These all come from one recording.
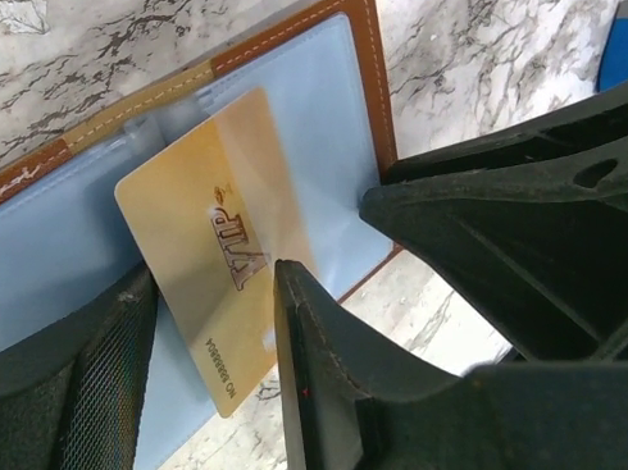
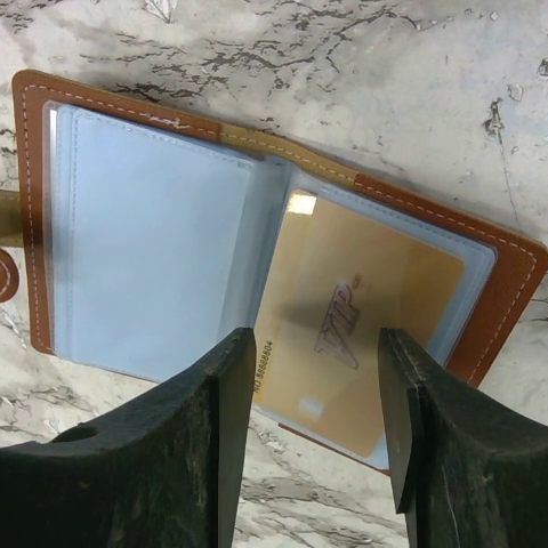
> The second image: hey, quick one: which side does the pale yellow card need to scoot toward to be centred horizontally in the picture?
Left
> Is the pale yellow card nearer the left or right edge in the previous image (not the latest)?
Left
